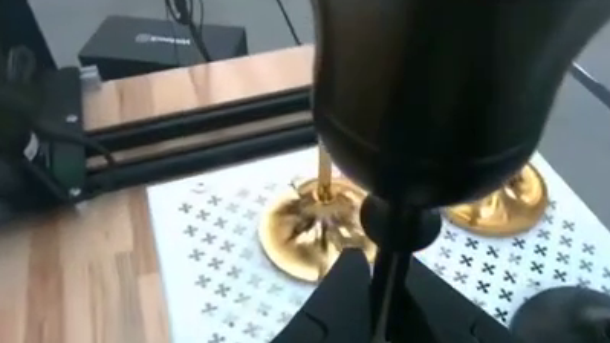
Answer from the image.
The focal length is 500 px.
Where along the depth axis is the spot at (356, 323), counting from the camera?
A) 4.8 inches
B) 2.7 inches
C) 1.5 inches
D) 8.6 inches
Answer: B
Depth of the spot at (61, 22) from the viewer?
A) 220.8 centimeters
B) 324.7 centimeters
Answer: A
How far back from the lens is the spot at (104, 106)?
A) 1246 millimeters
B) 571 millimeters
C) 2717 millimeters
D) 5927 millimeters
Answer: B
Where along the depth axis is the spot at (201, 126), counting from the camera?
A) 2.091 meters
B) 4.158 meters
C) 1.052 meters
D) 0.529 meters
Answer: D
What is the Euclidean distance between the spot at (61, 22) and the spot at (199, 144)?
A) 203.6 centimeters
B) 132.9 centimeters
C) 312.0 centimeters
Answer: A
